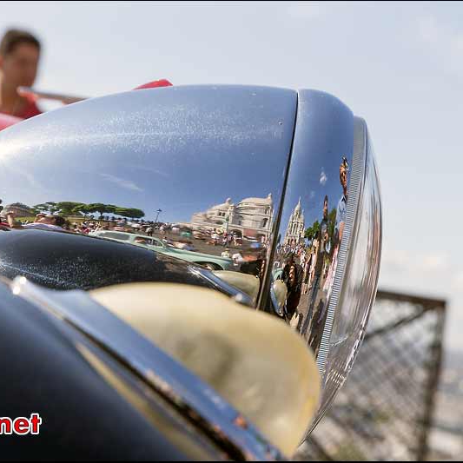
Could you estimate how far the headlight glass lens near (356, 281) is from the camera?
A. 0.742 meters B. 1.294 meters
A.
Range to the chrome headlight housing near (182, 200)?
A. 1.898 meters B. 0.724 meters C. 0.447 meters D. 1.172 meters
B.
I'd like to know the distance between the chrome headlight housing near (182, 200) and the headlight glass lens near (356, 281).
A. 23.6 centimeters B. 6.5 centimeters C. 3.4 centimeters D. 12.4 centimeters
D.
